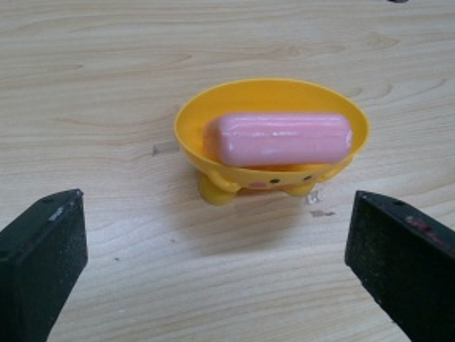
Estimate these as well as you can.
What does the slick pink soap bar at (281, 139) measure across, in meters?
0.029m
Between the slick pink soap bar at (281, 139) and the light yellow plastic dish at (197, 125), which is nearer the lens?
the slick pink soap bar
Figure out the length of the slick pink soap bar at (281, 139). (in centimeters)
7.5cm
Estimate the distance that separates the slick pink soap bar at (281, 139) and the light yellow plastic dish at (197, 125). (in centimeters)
6.1cm
